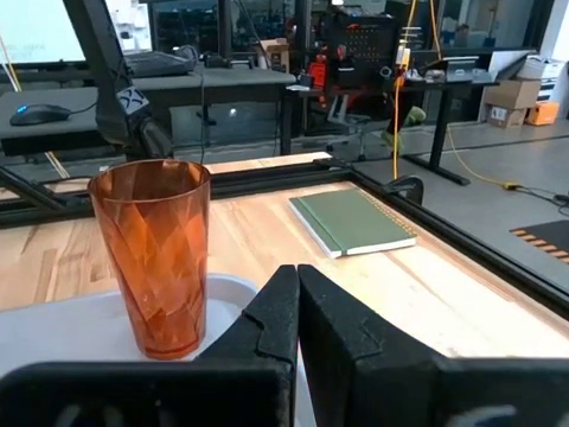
From the camera's viewpoint, the farther of pixel (148, 167) and pixel (100, 153) is pixel (100, 153).
In camera coordinates, pixel (432, 337) has a depth of 371 mm.
In camera coordinates, pixel (97, 311) has a depth of 366 mm.
The distance of pixel (19, 331) from pixel (148, 167) is about 199 mm.
The distance from the camera to pixel (447, 290) comes out to 439 mm.
